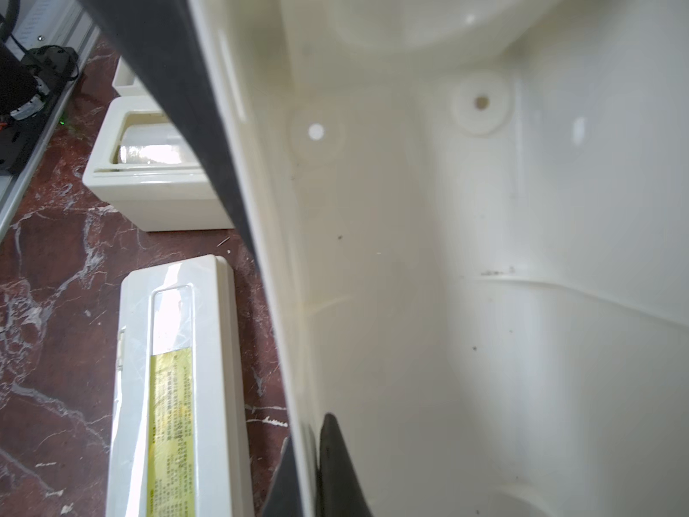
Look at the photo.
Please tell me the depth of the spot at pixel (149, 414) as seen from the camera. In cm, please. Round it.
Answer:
18
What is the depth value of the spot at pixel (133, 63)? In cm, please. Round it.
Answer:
5
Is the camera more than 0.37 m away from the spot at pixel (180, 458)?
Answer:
No.
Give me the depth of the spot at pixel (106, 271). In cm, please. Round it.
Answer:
25
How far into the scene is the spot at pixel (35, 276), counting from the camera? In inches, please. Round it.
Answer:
10
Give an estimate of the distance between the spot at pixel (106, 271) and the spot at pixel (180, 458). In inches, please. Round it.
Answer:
7
